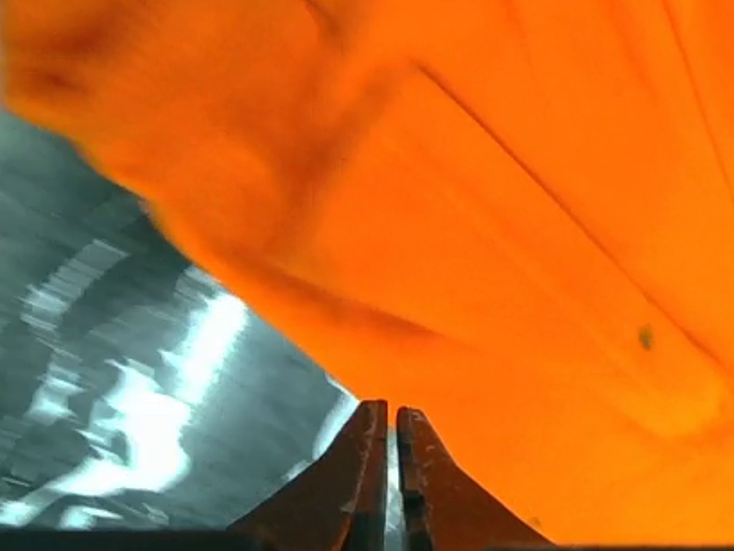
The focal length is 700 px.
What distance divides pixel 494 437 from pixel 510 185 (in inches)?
3.26

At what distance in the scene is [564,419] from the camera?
0.712 ft

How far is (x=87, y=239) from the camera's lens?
166 millimetres

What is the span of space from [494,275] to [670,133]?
5.9 cm

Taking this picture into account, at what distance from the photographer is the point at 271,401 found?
0.194 m

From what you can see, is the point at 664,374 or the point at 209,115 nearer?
the point at 209,115

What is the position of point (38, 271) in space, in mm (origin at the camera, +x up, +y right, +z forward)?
(1, -76, 166)

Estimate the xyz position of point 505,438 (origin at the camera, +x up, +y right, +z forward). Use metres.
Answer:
(-0.051, 0.043, 0.214)

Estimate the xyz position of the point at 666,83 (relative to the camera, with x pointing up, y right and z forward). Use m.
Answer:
(0.048, 0.075, 0.176)

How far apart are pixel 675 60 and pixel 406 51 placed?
70 millimetres

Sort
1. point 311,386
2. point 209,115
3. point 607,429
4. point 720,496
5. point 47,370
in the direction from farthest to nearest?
point 720,496
point 607,429
point 311,386
point 47,370
point 209,115

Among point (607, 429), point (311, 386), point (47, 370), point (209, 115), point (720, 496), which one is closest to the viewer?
point (209, 115)

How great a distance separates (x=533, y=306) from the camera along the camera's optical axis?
0.612 ft

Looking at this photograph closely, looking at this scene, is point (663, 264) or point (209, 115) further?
point (663, 264)

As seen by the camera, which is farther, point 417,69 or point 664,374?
point 664,374

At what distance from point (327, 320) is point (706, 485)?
0.166 m

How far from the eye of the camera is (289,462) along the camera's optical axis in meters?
0.203

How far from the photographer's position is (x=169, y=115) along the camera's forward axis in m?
0.148

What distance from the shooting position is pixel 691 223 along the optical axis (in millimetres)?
195

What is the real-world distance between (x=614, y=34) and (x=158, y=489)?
0.549ft

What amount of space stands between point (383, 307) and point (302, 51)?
0.202 feet

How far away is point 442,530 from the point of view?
80mm

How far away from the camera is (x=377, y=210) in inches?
6.50
